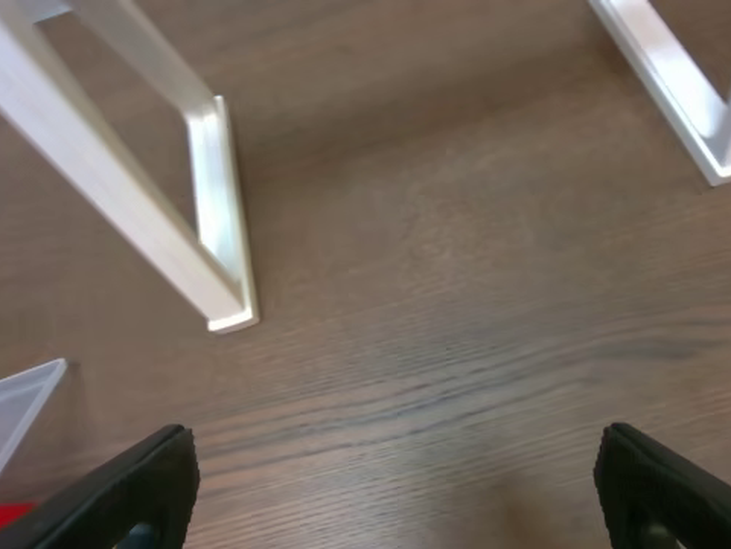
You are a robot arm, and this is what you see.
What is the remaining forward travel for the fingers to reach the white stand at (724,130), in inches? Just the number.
7.2
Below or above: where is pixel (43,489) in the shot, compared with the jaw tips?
below
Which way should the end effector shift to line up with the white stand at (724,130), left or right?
right
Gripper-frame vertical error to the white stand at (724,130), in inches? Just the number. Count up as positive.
0.8
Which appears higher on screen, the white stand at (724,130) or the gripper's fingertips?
the white stand at (724,130)
